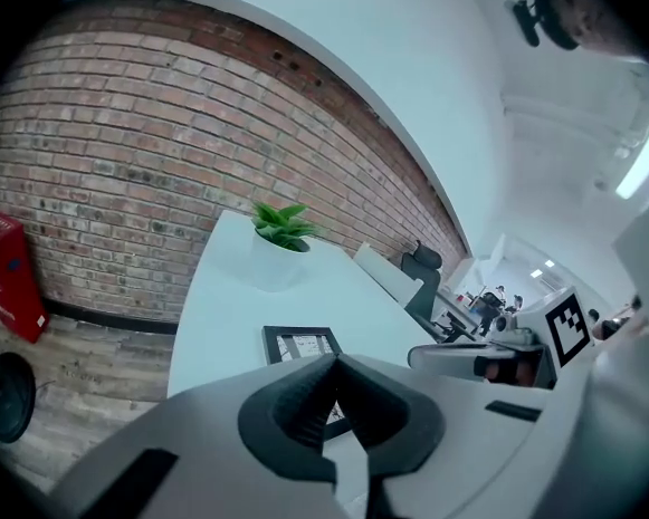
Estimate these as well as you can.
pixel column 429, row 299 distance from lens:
120.4cm.
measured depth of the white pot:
27.9cm.
